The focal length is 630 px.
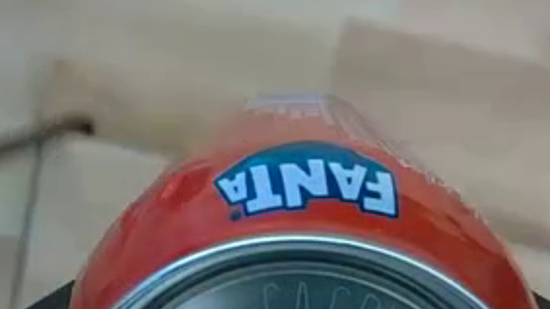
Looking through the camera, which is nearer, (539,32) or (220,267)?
(220,267)

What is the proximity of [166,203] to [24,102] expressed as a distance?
0.24 meters

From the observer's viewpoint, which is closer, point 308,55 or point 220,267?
point 220,267

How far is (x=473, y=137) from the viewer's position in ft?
0.97

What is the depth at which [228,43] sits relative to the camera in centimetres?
28.9

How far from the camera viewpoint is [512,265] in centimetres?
8.0

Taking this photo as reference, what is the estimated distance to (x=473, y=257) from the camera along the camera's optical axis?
7.4 cm

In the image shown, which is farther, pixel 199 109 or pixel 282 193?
pixel 199 109

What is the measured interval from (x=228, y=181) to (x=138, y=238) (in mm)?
13

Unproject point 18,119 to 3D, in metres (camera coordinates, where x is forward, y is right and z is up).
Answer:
(0.293, -0.120, 0.016)

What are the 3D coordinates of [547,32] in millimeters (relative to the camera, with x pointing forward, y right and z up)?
(289, 118, 53)

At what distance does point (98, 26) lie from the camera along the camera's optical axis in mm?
287

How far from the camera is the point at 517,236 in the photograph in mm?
305

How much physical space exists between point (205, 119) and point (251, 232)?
0.747 feet

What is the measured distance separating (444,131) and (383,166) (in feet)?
0.74

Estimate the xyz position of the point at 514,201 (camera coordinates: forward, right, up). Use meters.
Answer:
(0.302, 0.111, -0.022)

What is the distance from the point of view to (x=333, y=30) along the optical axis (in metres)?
0.29

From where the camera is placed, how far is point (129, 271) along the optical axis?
0.07 metres

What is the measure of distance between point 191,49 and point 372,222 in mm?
229

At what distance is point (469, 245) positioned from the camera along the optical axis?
0.07 m
